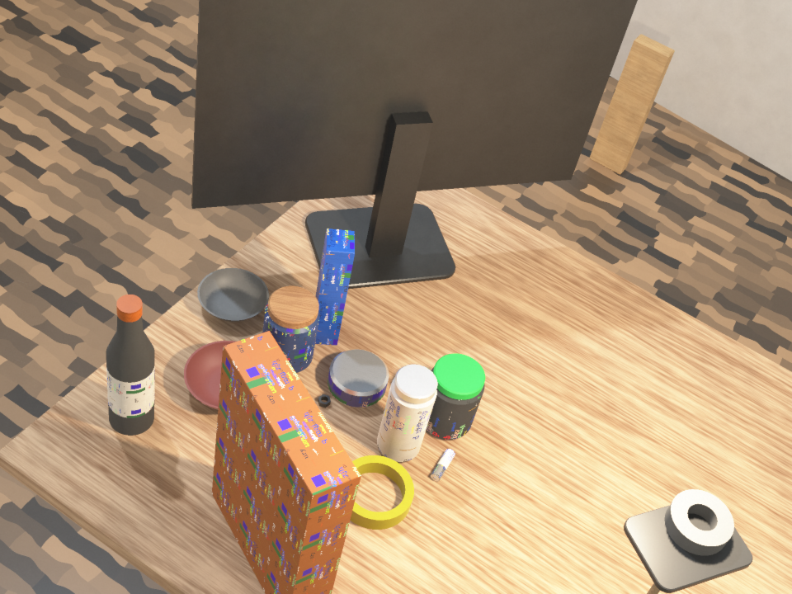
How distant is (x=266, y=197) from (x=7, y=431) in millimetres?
1141

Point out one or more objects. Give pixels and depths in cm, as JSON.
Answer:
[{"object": "battery", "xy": [442, 464], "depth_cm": 150.7}, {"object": "jar", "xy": [455, 395], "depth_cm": 148.0}]

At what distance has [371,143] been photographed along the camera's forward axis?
5.291 ft

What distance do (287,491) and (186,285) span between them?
172.1 cm

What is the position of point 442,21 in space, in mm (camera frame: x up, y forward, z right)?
(370, 1482, 62)

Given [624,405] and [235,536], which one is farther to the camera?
[624,405]

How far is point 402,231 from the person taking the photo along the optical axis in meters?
1.734

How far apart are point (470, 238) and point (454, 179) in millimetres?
153

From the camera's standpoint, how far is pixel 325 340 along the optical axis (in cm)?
162.7

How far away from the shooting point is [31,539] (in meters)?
2.281

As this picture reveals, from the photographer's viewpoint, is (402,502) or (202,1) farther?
(402,502)

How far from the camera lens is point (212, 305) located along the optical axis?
1.644 metres

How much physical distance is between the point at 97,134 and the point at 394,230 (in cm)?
169.2

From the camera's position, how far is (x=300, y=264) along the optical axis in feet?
5.700

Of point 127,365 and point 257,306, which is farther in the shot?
point 257,306

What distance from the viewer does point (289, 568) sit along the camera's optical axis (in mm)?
1238

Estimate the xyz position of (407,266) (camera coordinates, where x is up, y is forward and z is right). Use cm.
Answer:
(4.8, 175.8, 1.9)

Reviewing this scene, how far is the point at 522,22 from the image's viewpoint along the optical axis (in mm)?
1523
